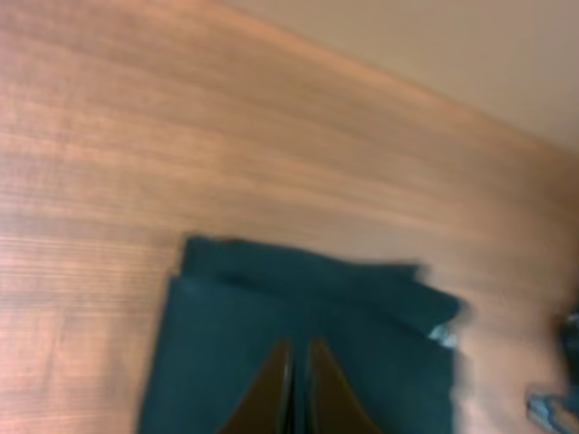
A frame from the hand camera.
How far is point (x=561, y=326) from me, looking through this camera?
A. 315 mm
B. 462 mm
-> B. 462 mm
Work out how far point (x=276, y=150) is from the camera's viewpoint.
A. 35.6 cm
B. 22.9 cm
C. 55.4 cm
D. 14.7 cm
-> A. 35.6 cm
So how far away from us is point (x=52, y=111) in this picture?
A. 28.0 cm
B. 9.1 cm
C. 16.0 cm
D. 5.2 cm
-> A. 28.0 cm
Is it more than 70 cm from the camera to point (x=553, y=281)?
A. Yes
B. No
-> B. No
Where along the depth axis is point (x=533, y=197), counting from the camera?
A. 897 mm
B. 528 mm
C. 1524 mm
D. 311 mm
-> B. 528 mm
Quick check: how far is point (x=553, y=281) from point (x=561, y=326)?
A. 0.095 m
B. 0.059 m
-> B. 0.059 m
